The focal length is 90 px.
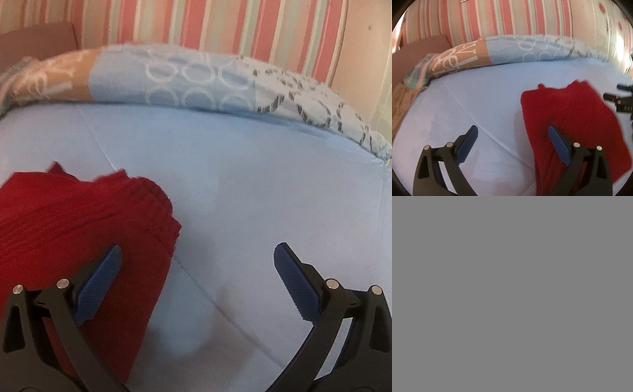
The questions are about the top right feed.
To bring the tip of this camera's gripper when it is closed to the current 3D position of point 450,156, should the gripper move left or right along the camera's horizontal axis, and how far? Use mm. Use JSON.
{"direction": "left", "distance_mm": 47}

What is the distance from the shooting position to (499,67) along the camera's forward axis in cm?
49.5

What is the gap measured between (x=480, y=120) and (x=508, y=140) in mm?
90

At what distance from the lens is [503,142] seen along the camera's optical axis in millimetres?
166

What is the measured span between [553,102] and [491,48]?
506 mm

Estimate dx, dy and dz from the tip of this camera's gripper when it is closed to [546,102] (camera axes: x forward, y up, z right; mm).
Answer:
(21, 29, 58)

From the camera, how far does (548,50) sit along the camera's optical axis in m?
0.495

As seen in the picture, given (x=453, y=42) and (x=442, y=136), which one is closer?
(x=442, y=136)

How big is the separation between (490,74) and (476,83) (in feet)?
0.287

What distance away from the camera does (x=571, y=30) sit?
1.065 meters

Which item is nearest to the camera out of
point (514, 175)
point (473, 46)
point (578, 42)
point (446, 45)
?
point (514, 175)

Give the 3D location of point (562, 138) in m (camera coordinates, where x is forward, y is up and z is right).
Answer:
(0.077, -0.039, 0.050)

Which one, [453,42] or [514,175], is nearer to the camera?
[514,175]

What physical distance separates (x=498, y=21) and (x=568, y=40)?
3.507 feet

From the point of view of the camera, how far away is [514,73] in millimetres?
416

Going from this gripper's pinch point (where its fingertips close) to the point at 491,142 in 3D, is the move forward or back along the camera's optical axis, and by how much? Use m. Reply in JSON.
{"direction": "forward", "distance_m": 0.037}

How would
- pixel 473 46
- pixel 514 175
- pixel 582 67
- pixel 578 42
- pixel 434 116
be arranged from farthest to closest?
pixel 578 42 > pixel 473 46 > pixel 582 67 > pixel 434 116 > pixel 514 175

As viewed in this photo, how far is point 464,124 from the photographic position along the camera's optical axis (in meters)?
0.207

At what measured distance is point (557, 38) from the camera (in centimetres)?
61.9

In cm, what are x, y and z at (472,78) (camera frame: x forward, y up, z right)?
(42.8, 10.1, -20.2)

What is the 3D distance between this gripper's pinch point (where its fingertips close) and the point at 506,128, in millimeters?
70

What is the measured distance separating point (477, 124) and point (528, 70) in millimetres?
333

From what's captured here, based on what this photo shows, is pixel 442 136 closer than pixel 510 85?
Yes

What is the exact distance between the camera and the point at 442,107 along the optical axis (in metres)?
0.270

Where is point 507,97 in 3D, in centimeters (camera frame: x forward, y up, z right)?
(27.8, 0.4, -1.4)

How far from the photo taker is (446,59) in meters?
0.496

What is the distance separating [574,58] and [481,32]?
1.353 metres
